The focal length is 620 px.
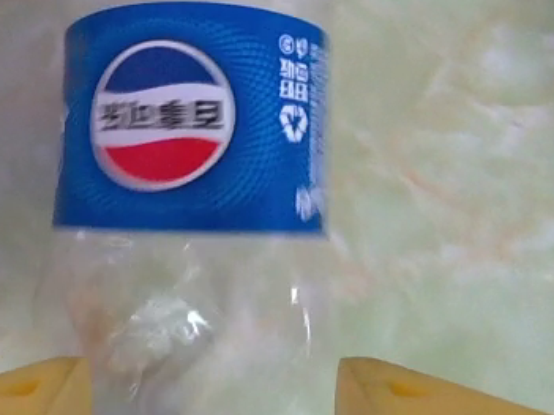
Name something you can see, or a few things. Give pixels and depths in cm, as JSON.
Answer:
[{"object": "blue bottle", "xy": [191, 115], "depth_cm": 10.8}]

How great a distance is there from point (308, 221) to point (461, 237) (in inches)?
3.72

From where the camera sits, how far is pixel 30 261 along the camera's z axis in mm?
149

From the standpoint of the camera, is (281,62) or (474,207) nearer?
(281,62)

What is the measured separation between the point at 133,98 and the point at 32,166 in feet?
0.192

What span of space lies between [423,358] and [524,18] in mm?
124

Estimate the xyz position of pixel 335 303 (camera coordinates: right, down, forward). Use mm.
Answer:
(16, 26, 177)

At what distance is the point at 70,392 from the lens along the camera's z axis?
0.081 meters

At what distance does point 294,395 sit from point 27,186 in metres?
0.088

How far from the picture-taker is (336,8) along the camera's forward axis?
19.5cm

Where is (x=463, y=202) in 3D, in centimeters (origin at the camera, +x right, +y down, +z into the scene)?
(5.7, -0.2, 19.9)

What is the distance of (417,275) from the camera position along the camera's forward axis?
0.188 m

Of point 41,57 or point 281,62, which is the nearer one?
point 281,62

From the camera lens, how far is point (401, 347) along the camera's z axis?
182 mm

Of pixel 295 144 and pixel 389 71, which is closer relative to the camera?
pixel 295 144

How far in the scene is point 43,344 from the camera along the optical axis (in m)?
0.147

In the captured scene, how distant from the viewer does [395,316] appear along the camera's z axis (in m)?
0.183

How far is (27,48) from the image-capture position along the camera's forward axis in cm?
15.7
